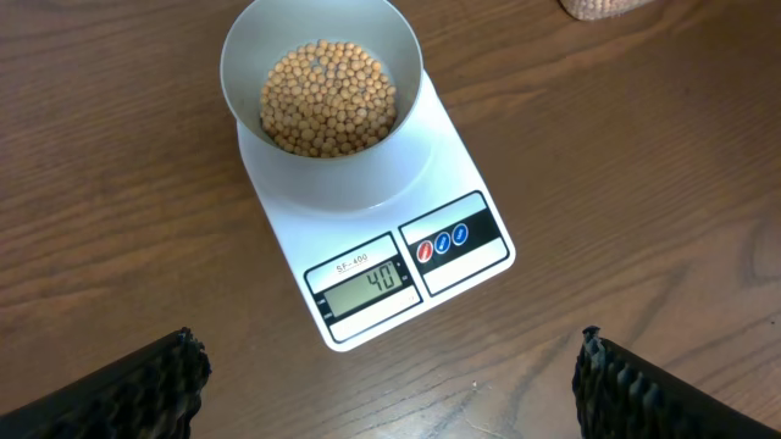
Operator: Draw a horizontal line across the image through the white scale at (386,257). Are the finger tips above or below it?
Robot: below
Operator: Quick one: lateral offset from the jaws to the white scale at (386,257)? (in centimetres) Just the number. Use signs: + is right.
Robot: -0.5
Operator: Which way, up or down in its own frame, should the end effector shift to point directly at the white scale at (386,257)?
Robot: down
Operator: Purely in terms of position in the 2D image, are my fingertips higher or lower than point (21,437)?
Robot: higher
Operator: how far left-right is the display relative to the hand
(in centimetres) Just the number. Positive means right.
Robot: -1.0
